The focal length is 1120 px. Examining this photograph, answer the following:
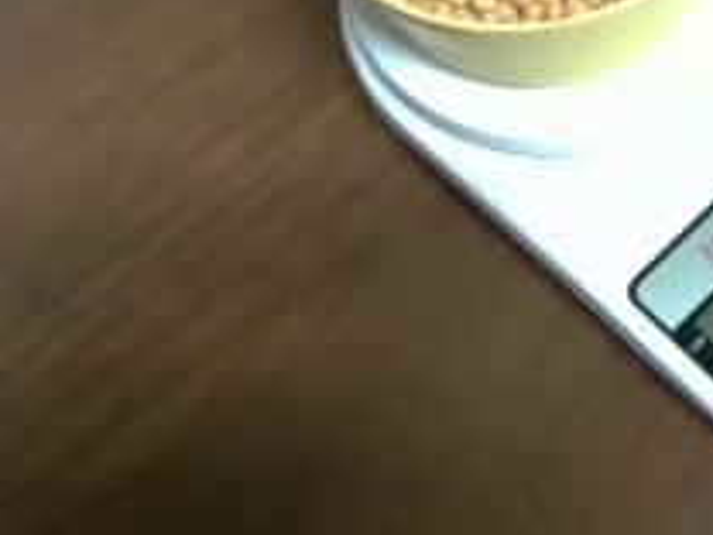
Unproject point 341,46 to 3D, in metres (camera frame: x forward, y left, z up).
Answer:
(0.371, 0.004, 0.073)

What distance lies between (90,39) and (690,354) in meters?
0.235

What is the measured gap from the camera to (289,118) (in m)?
0.364

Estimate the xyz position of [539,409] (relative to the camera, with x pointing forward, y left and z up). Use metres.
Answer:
(0.301, -0.051, -0.039)

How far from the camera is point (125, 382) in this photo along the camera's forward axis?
1.104ft

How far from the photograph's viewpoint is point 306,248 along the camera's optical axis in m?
0.341

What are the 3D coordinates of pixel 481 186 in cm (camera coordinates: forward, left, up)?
(31.0, -3.6, 2.3)

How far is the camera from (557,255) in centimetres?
29.5

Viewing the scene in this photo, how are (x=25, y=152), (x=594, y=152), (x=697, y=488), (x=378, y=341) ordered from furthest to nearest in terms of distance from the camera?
(x=25, y=152), (x=378, y=341), (x=594, y=152), (x=697, y=488)

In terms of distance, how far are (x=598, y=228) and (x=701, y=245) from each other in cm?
2.8

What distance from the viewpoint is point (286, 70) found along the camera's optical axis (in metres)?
0.372

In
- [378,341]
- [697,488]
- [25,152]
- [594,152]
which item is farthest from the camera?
[25,152]

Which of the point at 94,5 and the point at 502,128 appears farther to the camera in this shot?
the point at 94,5

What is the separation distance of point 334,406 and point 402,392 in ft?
0.064

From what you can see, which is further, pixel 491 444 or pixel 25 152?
pixel 25 152

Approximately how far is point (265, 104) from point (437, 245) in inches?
3.12

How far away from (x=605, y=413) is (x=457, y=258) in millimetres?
64

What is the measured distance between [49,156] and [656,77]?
19.8cm

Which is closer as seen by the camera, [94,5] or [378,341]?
[378,341]

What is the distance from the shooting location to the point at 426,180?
34.1cm

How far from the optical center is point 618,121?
0.297 metres

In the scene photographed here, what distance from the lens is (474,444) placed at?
0.989 feet

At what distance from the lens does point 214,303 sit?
13.41 inches
